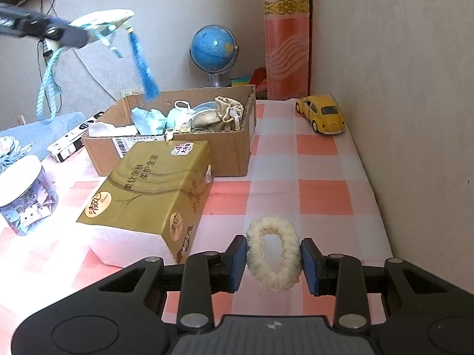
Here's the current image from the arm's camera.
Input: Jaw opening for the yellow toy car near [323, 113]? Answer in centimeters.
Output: approximately 4.9 cm
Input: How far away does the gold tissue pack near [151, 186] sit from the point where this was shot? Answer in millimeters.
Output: approximately 214 mm
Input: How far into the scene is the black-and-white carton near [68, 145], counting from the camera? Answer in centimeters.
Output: approximately 38.1 cm
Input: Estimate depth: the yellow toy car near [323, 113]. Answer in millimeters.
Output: approximately 386 mm
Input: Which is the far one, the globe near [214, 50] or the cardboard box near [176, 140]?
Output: the globe
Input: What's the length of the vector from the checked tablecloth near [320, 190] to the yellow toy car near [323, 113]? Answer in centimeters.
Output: approximately 14.5 cm
